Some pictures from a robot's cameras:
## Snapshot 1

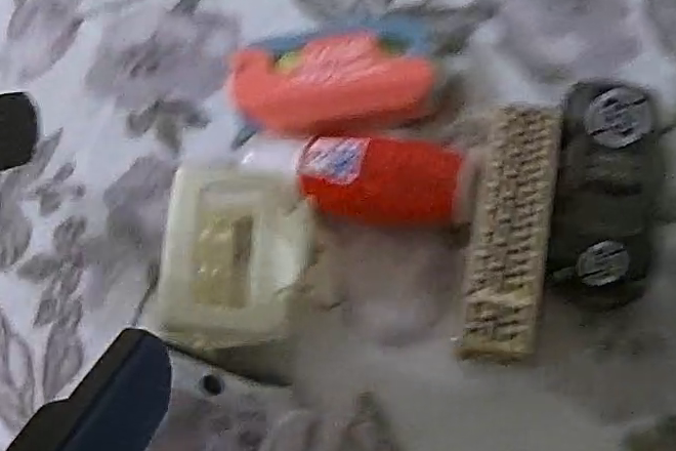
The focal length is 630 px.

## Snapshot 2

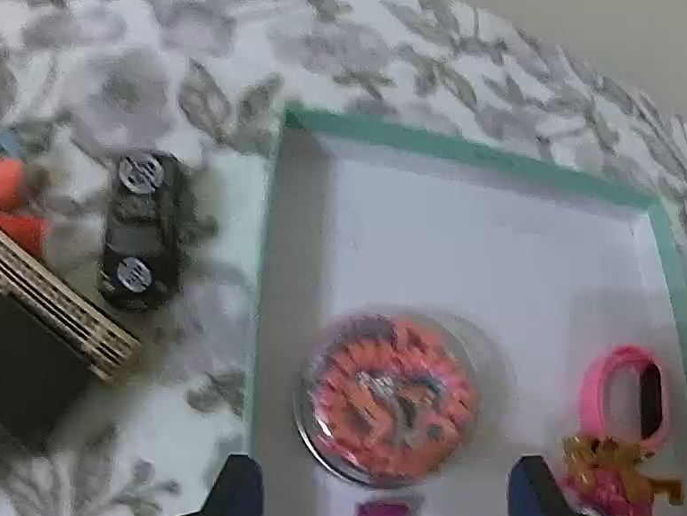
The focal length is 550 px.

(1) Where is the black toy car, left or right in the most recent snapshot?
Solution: left
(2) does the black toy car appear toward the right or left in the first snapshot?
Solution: right
